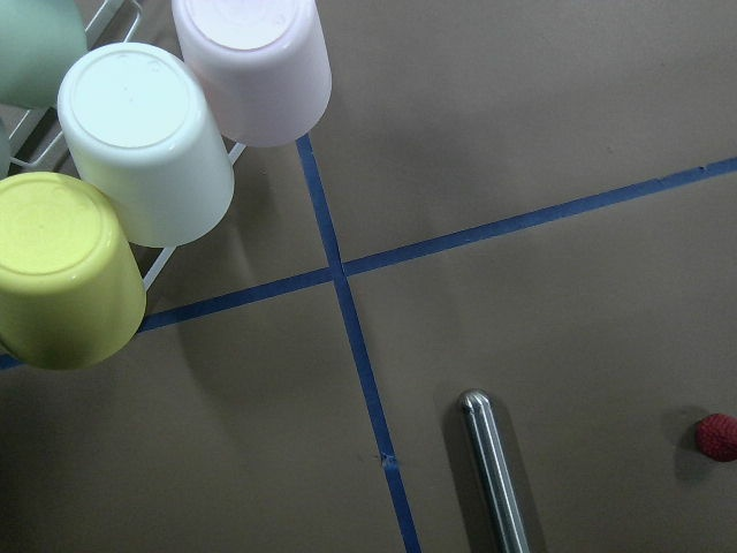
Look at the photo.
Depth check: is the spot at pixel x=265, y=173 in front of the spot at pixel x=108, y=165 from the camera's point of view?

No.

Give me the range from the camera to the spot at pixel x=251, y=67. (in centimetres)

Close to 21.9cm.

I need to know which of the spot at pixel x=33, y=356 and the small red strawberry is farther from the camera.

I think the small red strawberry.

